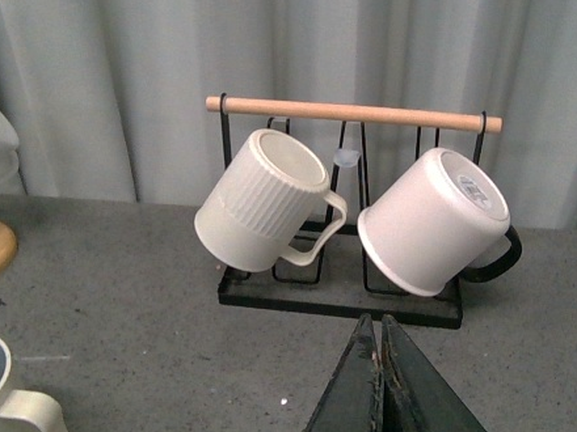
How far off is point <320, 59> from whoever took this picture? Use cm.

about 53.8 centimeters

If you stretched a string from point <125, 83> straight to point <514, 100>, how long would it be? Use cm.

about 43.4 centimeters

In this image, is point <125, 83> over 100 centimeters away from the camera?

no

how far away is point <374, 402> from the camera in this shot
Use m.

about 0.075 meters

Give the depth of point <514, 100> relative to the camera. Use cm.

about 56.5 centimeters

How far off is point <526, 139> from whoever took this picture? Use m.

about 0.576 meters

